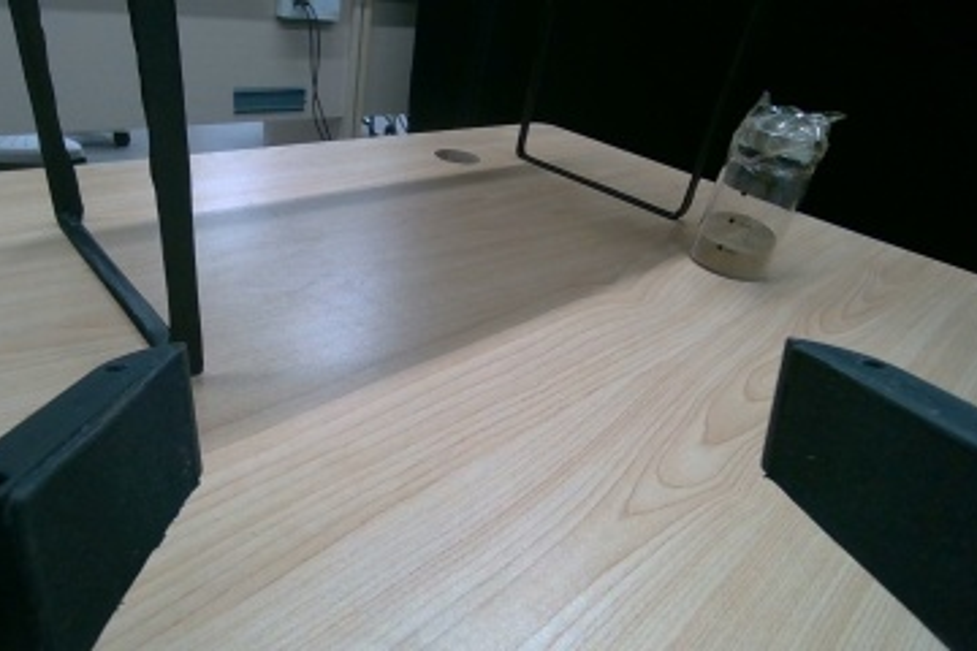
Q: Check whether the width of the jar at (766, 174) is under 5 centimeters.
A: no
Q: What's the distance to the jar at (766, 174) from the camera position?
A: about 47.2 centimeters
